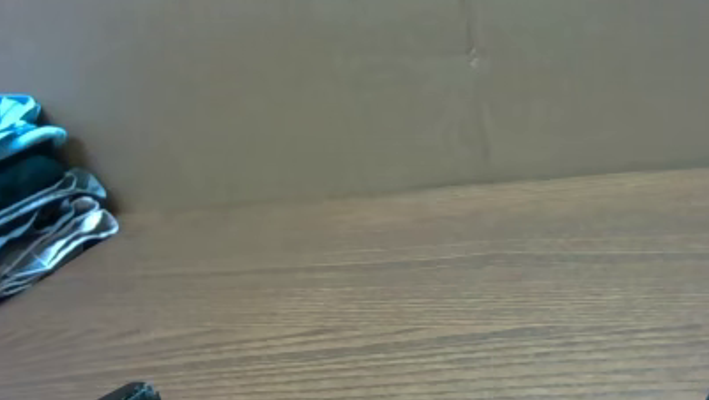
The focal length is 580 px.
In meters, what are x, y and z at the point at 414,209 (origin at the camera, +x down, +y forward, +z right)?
(0.011, 0.620, 0.067)

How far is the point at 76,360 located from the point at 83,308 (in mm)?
94

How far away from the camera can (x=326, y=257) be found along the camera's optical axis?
1.870 ft

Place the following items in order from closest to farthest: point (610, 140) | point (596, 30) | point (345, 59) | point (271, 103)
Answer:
point (596, 30) → point (610, 140) → point (345, 59) → point (271, 103)

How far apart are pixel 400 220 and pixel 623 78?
0.268 m

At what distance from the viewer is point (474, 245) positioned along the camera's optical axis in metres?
0.518

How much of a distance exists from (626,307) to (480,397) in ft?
0.424

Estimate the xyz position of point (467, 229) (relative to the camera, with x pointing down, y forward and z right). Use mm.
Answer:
(28, 547, 111)

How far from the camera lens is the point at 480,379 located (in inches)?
14.18

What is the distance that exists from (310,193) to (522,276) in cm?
33.1

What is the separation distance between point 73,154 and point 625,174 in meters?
0.686

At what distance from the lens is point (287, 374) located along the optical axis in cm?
41.7

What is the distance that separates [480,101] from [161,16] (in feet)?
1.189

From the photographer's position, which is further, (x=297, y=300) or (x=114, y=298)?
(x=114, y=298)

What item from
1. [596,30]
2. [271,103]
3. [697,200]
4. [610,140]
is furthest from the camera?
[271,103]

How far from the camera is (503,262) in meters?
0.478

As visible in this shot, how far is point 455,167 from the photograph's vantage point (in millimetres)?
642

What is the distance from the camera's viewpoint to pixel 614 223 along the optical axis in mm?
488

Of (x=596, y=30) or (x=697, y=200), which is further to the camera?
(x=596, y=30)

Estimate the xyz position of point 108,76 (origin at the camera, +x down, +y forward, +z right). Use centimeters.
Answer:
(-14.6, 72.4, -28.7)

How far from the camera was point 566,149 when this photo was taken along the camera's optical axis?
593 millimetres

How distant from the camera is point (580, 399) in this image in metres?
0.322
